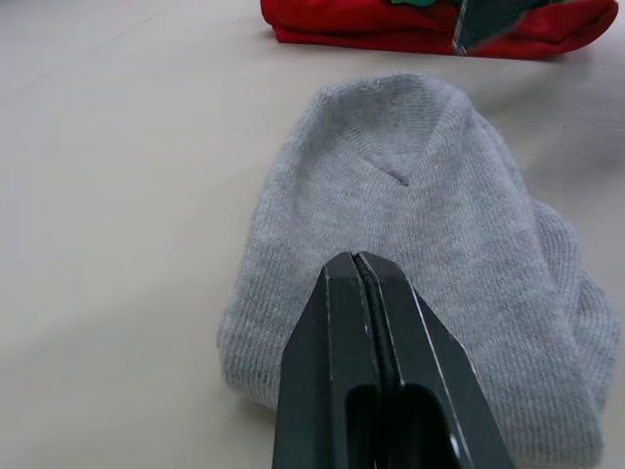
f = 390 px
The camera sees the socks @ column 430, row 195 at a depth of 0.117 metres.
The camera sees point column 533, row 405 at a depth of 0.071 metres.
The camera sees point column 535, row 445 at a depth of 0.068 metres.
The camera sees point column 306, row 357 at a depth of 0.060 metres.
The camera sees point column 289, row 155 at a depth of 0.124 metres.
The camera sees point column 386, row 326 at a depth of 0.065 metres.
